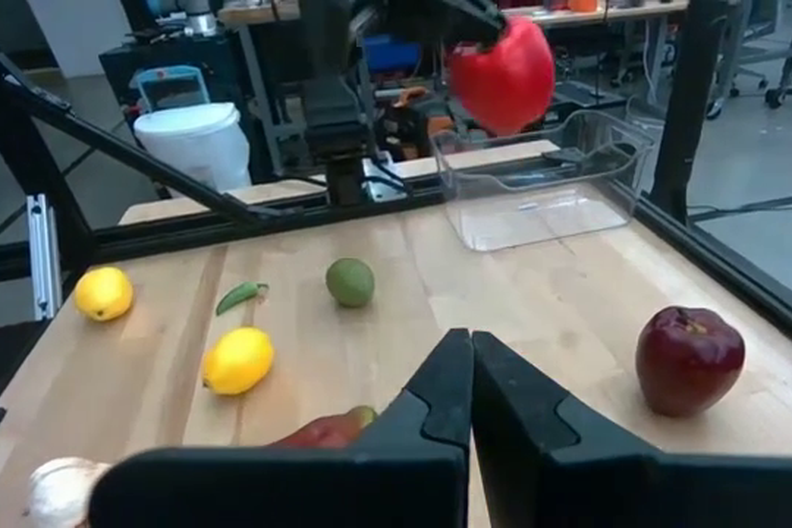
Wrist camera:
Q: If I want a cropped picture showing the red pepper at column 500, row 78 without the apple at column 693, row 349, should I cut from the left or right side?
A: right
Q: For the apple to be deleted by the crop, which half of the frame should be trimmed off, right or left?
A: right
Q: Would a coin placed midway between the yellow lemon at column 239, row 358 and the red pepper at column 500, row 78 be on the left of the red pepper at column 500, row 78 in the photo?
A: yes
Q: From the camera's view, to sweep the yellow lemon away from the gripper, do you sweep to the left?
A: yes
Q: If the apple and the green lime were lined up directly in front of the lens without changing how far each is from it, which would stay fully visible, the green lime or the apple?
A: the apple
